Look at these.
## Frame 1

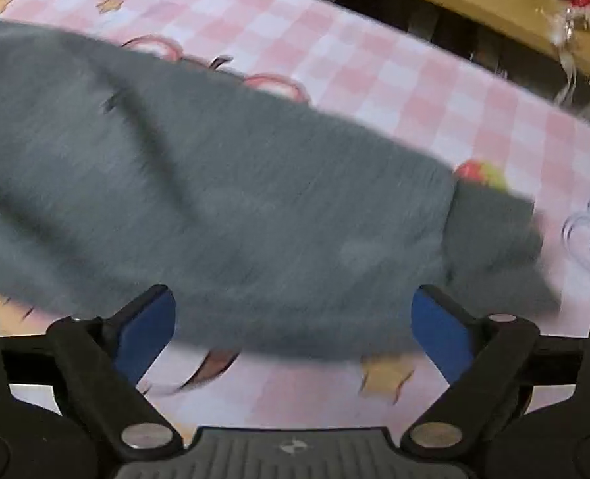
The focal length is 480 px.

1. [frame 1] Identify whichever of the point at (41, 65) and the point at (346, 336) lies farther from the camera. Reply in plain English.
Measured from the camera, the farther of the point at (41, 65) and the point at (346, 336) is the point at (41, 65).
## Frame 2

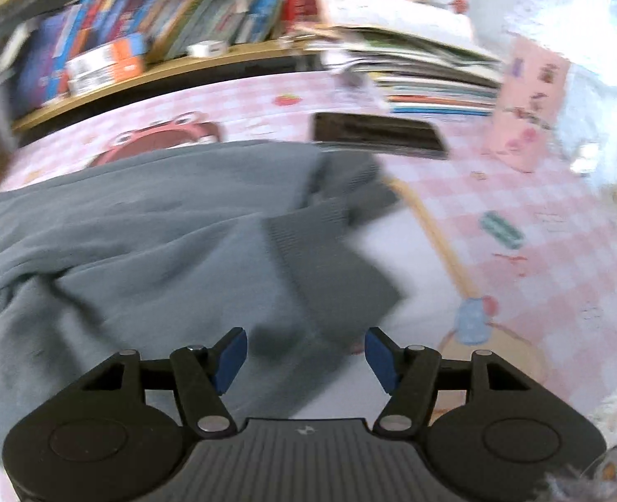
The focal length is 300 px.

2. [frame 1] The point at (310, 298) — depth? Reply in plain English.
The point at (310, 298) appears at a camera distance of 8.6 inches.
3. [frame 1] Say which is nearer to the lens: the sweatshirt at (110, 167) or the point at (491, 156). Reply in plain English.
In the comparison between the sweatshirt at (110, 167) and the point at (491, 156), the closer to the camera is the sweatshirt at (110, 167).
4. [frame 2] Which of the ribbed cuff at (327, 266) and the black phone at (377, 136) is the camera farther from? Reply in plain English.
Between the ribbed cuff at (327, 266) and the black phone at (377, 136), the greater distance from the camera belongs to the black phone.
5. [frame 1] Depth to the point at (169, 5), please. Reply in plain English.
The camera sees the point at (169, 5) at a depth of 13.5 inches.
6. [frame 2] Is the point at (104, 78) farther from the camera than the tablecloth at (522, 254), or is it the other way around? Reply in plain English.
Of the point at (104, 78) and the tablecloth at (522, 254), the one sitting further away is the point at (104, 78).
